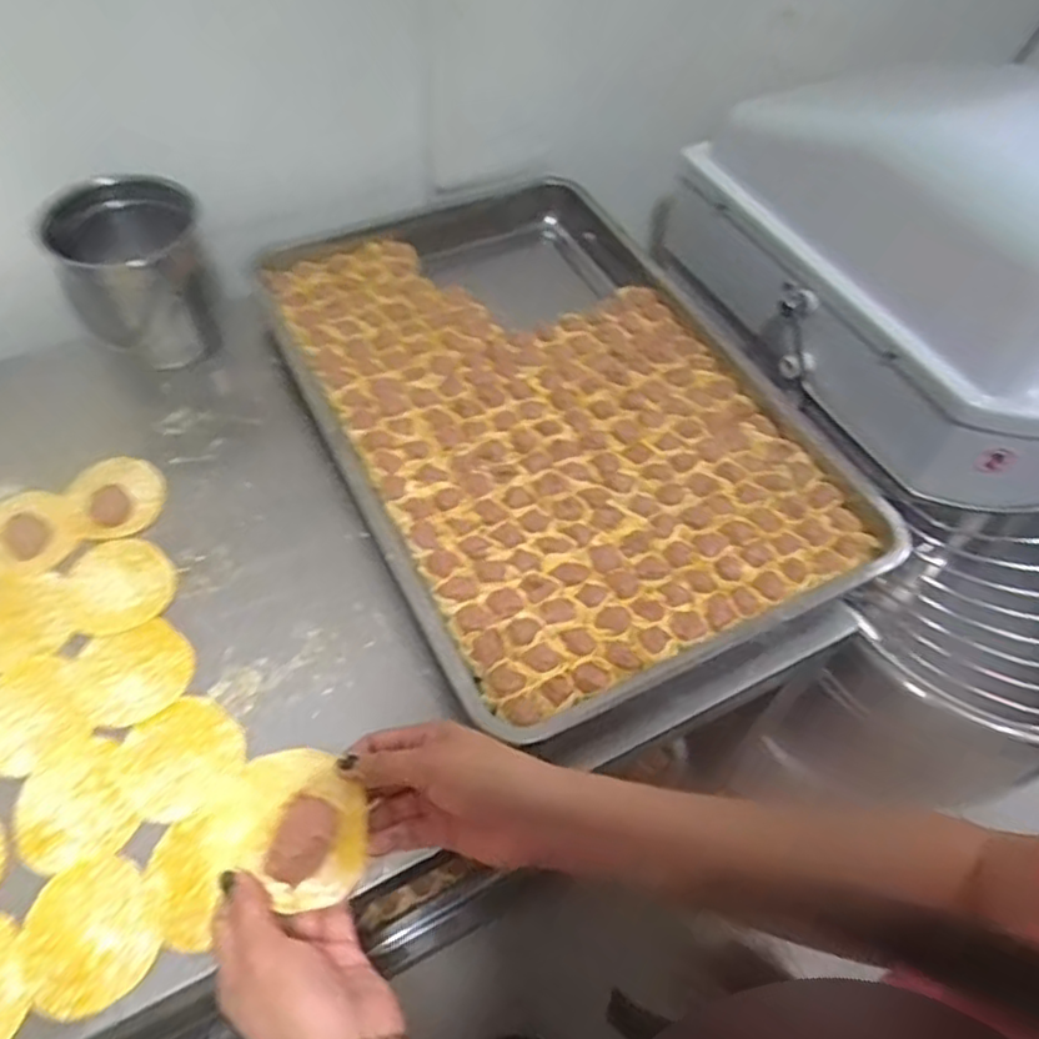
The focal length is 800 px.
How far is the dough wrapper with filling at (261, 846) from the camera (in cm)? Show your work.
Opposite edges: (286, 750), (286, 914)
True span: about 8.7 cm
Span in the image = 914 - 750 = 164 px
Depth = focal length * true span / span in the image = 800 * 8.7 / 164 = 42.4 cm
